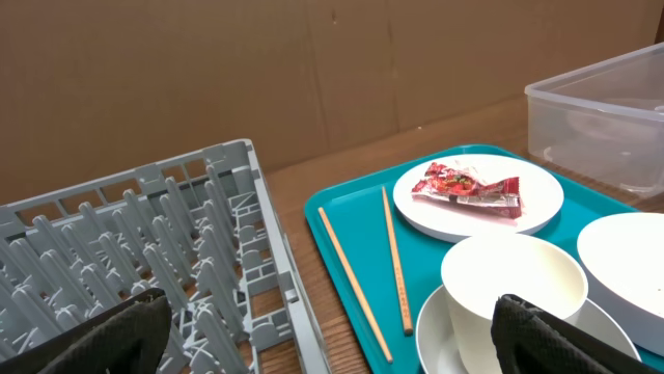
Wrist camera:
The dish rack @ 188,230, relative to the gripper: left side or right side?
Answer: Left
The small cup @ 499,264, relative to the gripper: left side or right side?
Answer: Right
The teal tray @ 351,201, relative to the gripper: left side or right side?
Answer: Right
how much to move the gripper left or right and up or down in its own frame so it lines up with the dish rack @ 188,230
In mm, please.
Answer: Left: 194 mm, down: 177 mm
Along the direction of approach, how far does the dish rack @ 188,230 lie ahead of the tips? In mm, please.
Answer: 309 mm
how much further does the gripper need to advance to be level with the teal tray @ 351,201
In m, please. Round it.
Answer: 0.35 m
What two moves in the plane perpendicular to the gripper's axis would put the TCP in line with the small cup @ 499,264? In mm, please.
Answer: Right: 108 mm, down: 67 mm
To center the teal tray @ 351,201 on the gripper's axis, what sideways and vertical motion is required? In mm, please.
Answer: Right: 25 mm, down: 152 mm
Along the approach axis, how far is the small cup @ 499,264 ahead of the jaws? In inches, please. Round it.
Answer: 4 in
